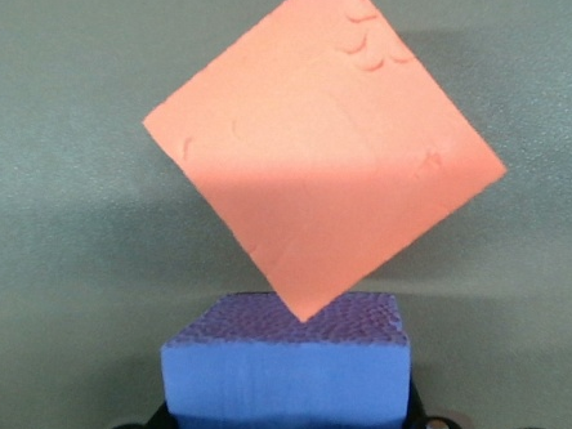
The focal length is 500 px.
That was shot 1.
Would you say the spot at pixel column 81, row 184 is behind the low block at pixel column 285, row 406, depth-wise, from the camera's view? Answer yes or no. Yes.
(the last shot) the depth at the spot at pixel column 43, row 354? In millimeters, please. 198 millimeters.
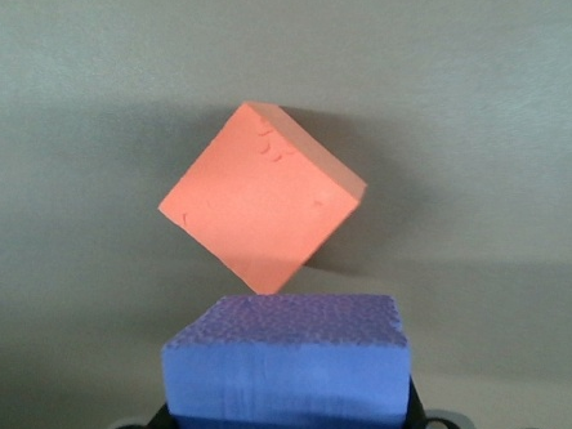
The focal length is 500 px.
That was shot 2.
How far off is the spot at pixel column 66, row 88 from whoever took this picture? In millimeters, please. 280 millimeters.
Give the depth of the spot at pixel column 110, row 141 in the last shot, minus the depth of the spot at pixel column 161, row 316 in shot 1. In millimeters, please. 93 millimeters.
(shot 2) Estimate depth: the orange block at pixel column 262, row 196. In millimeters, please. 207 millimeters.
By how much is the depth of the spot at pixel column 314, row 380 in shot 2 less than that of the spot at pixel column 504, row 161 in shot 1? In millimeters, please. 41 millimeters.
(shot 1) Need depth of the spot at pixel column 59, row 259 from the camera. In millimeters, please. 194 millimeters.
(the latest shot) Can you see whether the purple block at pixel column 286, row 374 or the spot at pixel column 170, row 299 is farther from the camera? The spot at pixel column 170, row 299.
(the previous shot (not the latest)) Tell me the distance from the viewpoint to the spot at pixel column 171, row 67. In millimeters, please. 180 millimeters.
